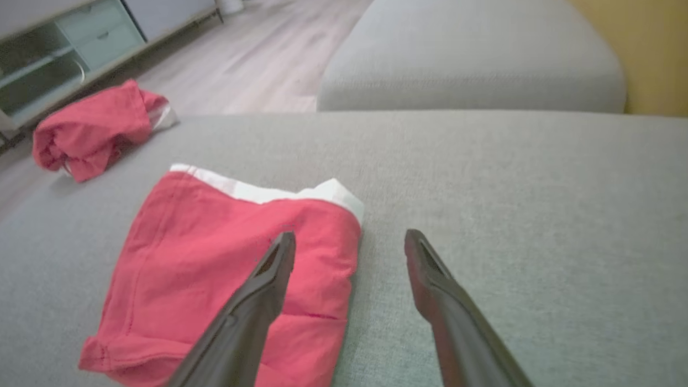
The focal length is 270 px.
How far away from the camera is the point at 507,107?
47.7 cm

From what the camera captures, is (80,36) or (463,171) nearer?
(463,171)

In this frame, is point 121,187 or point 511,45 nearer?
point 121,187

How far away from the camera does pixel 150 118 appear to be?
17.64 inches

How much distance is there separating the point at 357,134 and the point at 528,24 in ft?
1.557

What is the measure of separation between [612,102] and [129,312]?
26.85 inches

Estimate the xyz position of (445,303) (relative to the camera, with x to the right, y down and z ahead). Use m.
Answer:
(0.029, 0.031, 0.075)

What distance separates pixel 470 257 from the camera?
18.7 cm

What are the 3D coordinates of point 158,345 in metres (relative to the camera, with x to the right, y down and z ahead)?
(-0.104, 0.085, 0.144)

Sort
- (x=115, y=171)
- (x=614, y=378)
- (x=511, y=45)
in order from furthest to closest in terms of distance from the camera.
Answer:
(x=511, y=45)
(x=115, y=171)
(x=614, y=378)

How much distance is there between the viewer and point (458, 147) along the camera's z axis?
27.9 centimetres

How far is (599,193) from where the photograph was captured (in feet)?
0.689

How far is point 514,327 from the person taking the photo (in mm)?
153

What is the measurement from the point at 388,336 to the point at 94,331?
0.767ft

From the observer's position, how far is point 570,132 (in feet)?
0.902

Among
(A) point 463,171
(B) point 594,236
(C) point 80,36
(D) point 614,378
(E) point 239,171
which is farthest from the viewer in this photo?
(C) point 80,36

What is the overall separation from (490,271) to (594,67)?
1.583ft

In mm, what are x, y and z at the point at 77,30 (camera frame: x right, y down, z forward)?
(-1583, -975, 1617)

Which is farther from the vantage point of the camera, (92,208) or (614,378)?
(92,208)

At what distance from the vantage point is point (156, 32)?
208.3cm

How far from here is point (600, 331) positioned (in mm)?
143

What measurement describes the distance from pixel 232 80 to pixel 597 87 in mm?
1633

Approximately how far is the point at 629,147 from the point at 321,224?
0.298m
